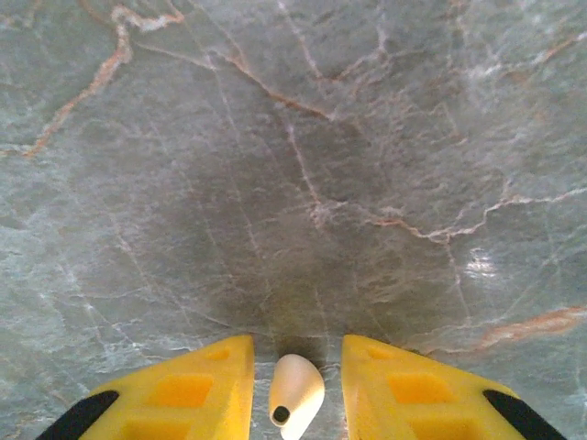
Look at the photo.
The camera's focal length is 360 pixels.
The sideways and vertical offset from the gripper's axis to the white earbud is 1 mm to the left and 4 mm down.
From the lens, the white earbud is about 87 mm away.
